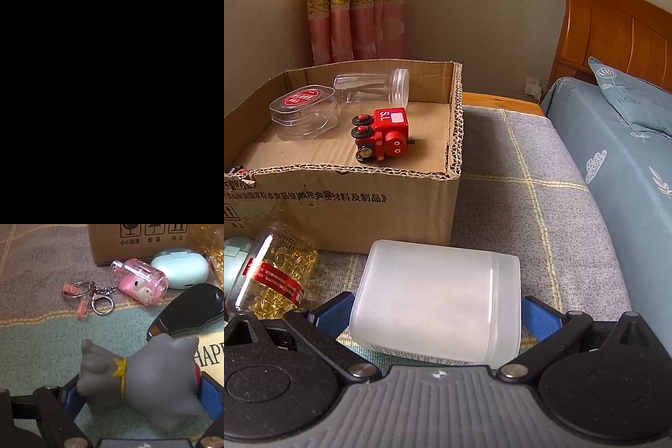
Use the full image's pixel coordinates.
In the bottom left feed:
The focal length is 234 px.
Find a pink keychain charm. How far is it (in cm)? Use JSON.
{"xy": [140, 282], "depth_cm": 19.6}
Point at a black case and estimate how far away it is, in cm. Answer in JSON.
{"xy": [187, 310], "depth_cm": 19.6}
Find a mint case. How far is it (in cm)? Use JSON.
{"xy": [179, 268], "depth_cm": 21.6}
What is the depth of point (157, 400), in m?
0.118
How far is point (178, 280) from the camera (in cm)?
21.4
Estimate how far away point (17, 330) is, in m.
0.188
